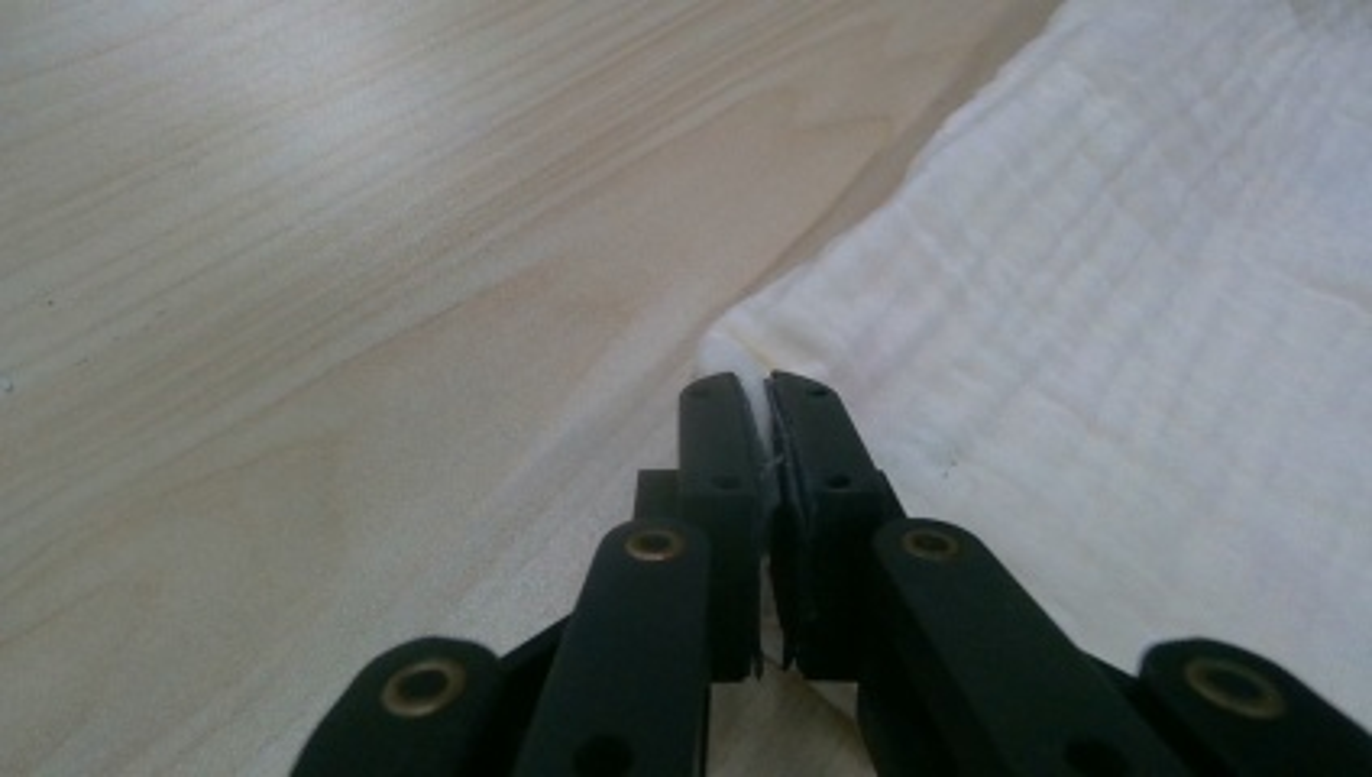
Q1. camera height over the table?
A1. The camera is at 4.3 inches.

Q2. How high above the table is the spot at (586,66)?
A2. Its height is 0.0 inches.

